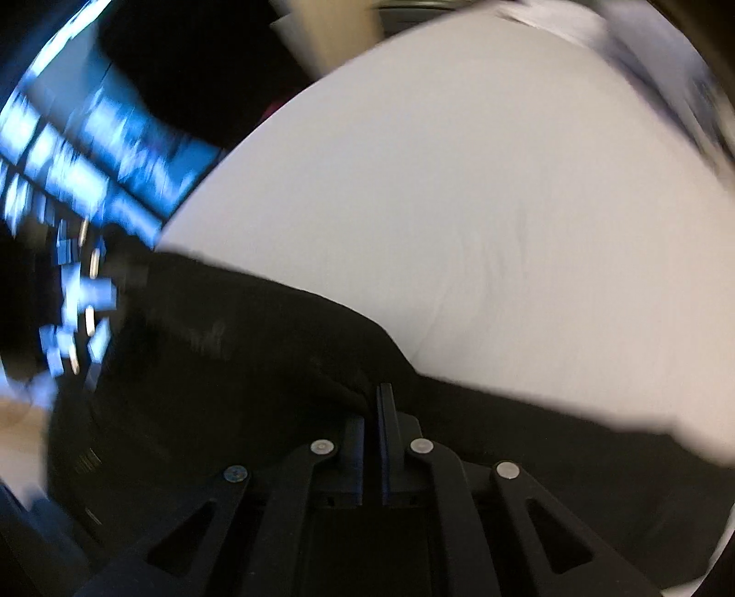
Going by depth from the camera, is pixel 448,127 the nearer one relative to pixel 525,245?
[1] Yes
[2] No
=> [2] No
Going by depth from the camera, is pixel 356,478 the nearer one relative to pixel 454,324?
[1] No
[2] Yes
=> [2] Yes
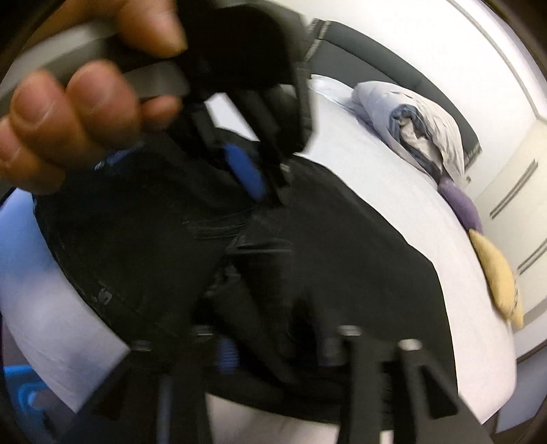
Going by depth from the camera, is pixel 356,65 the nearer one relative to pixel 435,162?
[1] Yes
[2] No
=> [2] No
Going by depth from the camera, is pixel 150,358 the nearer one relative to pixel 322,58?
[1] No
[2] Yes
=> [2] Yes
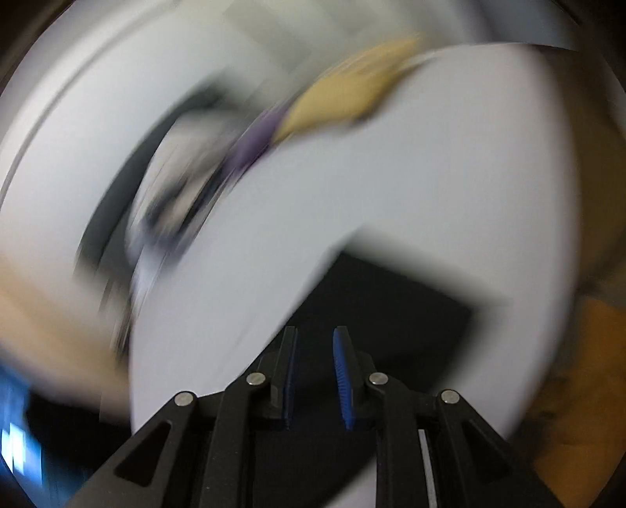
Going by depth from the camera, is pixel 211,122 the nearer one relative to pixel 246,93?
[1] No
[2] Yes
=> [2] Yes
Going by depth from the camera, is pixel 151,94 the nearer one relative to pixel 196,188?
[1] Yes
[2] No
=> [2] No
